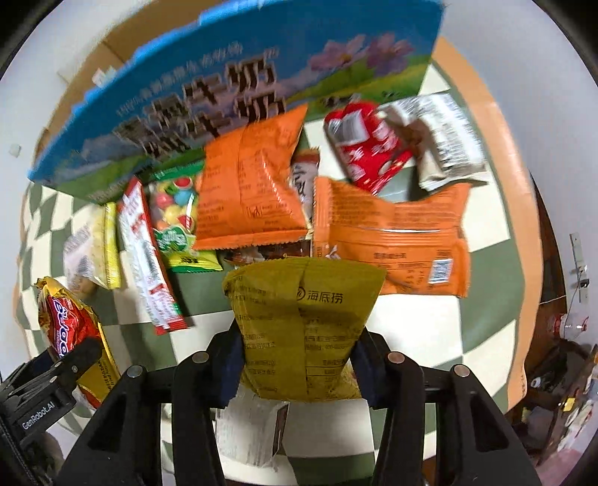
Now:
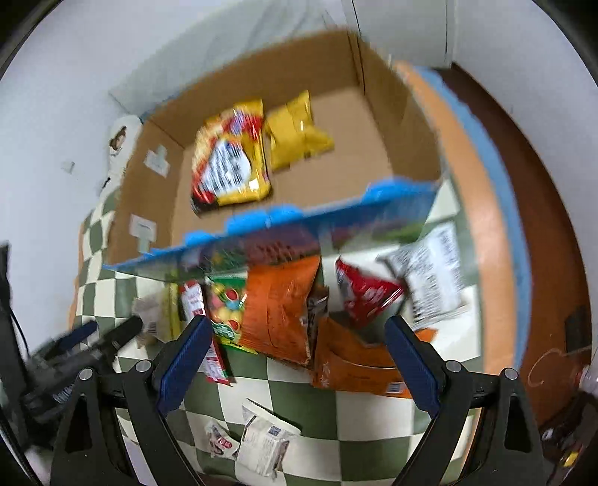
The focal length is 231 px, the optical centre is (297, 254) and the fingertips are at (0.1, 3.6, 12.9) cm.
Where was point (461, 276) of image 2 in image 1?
[475, 132]
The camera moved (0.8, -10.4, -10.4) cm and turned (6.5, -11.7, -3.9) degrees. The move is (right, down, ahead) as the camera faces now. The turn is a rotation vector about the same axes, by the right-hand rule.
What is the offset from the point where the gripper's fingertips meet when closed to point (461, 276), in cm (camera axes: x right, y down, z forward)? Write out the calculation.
In image 1: (475, 132)
Lens distortion: too large to triangulate
Depth ≈ 18.0 cm
Right of the camera ≈ 15.8 cm
Down from the camera ≈ 2.1 cm
From the fingertips = (right, down, depth) - fingertips = (15.8, 2.1, 18.0) - (0.1, 3.6, 12.9) = (15.7, -1.5, 5.1) cm
Between the fingers? no
